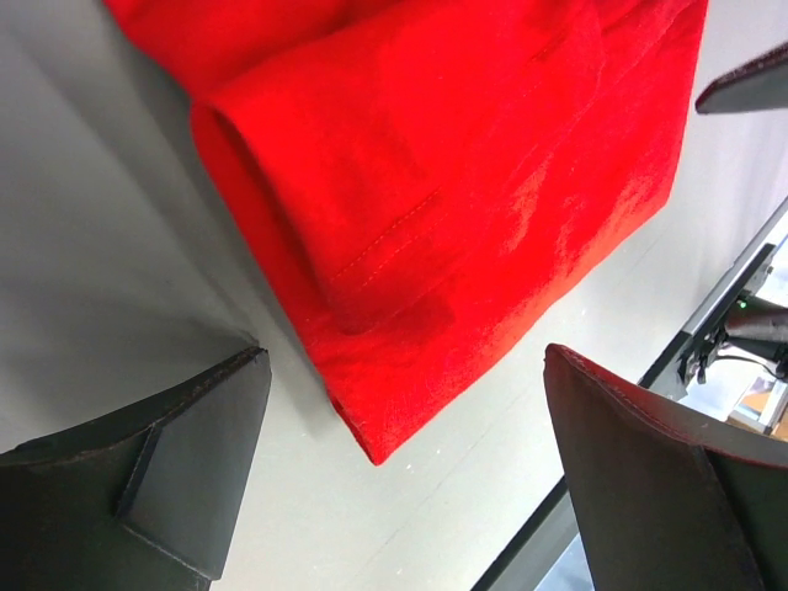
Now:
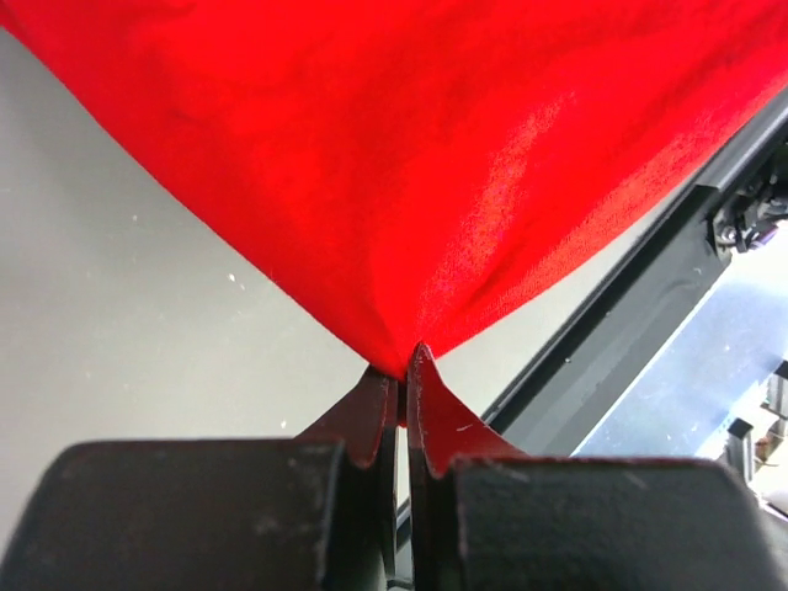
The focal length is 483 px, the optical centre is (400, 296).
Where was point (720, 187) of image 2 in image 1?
[692, 334]
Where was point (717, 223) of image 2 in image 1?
[689, 361]
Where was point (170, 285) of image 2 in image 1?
[370, 482]
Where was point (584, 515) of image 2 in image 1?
on the gripper
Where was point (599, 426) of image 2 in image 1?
hidden
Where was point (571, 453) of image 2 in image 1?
on the gripper
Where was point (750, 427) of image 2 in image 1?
hidden
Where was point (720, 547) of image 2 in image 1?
on the gripper
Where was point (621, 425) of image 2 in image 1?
hidden
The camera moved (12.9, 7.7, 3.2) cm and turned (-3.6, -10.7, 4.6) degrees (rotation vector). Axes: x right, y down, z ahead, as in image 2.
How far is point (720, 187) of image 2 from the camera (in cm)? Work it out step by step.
Same point in image 1: (692, 334)
Lens distortion: small
With the camera's turn undone = (692, 334) rotated by (3.6, 10.7, -4.6) degrees = (833, 276)
Shift in x = 833 − 720 = 113 px
Pixels from centre = 833 − 400 = 433 px
Depth = (focal length × move right − pixels from centre × move ahead) ÷ shift = (483 × 12.9 − 433 × 3.2) ÷ 113 = (6230.7 − 1385.6) ÷ 113 = 4845.1 ÷ 113 = 42.9 cm
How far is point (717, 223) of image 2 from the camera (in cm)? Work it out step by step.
Same point in image 1: (689, 361)
Lens distortion: small
With the camera's turn undone = (689, 361) rotated by (3.6, 10.7, -4.6) degrees = (830, 307)
Shift in x = 830 − 717 = 113 px
Pixels from centre = 830 − 400 = 430 px
Depth = (focal length × move right − pixels from centre × move ahead) ÷ shift = (483 × 12.9 − 430 × 3.2) ÷ 113 = (6230.7 − 1376) ÷ 113 = 4854.7 ÷ 113 = 43.0 cm
